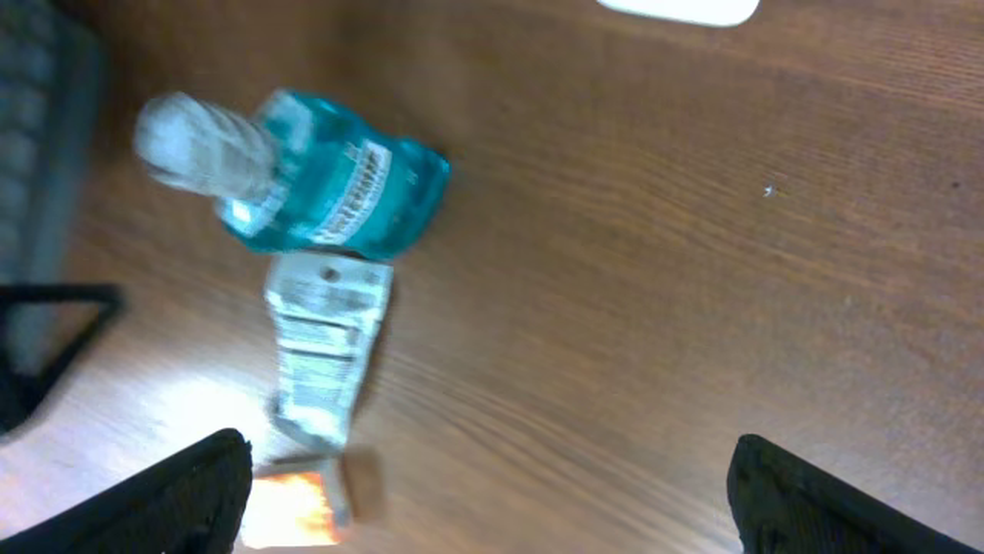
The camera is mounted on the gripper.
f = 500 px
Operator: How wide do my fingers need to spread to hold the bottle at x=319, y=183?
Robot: 2.8 inches
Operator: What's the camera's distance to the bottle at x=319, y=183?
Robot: 8.6 inches
